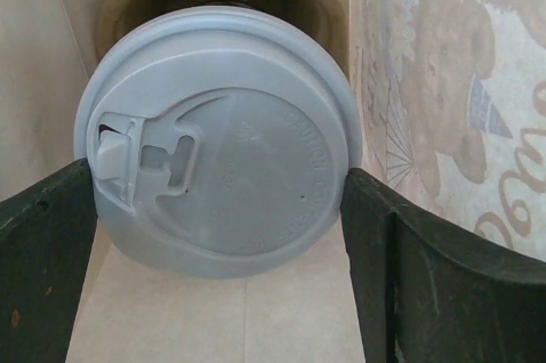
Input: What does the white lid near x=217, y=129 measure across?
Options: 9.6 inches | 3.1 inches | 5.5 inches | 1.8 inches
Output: 3.1 inches
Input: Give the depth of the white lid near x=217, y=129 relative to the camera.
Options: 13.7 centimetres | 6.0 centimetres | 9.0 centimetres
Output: 13.7 centimetres
